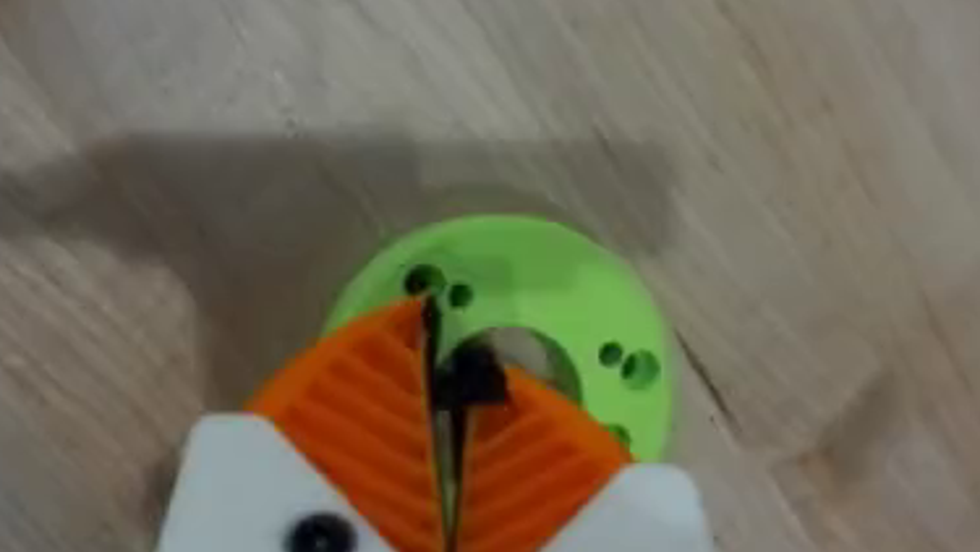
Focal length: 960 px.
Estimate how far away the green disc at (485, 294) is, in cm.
22.9
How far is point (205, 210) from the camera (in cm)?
22.2
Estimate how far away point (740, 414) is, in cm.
25.8
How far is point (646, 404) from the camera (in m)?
0.229
